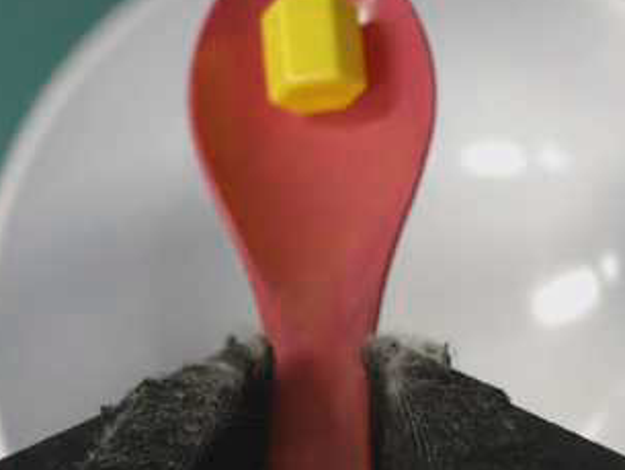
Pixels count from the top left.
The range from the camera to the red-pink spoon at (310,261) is 0.16 metres.
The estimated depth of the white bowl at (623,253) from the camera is 0.28 metres.
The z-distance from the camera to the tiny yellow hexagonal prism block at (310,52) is 0.16 metres.
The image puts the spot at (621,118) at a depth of 0.28 metres.
